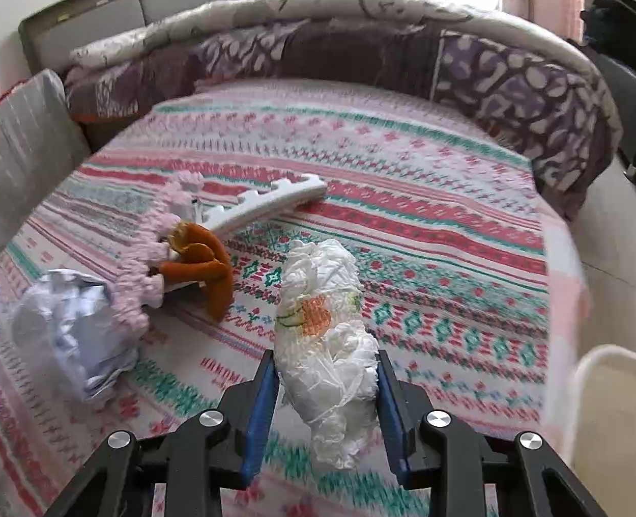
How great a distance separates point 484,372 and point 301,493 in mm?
112

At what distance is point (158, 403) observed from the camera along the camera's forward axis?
0.15m

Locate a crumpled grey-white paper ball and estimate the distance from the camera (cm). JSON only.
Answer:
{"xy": [68, 332], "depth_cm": 12.7}

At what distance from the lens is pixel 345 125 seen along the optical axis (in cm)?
31.8

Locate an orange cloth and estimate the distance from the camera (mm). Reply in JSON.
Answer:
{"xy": [205, 261], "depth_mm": 174}

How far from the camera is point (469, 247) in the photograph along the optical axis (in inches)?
7.81

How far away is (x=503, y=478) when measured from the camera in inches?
2.16

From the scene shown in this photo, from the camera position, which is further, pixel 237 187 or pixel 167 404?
pixel 237 187

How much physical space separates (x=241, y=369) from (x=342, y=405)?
0.292 ft

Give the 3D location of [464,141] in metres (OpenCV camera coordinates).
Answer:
(0.155, -0.128, 0.295)

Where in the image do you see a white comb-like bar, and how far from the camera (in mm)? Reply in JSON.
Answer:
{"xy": [271, 200], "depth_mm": 219}

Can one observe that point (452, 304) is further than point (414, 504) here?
Yes

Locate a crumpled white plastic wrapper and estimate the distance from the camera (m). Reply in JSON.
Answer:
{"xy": [322, 327], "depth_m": 0.106}

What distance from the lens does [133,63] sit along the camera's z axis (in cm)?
71.4

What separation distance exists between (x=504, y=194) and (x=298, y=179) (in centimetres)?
18.3

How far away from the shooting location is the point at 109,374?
0.477 ft

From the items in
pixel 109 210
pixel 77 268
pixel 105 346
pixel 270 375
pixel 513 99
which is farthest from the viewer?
pixel 513 99

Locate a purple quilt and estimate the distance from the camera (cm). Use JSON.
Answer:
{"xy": [378, 52], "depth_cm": 41.5}

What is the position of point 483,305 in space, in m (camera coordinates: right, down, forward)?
(0.099, 0.027, 0.168)

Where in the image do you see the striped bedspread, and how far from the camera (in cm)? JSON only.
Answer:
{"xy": [429, 236], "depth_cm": 21.0}

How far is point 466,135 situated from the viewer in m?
0.31

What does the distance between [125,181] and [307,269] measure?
314mm

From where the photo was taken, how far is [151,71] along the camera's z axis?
2.104 ft
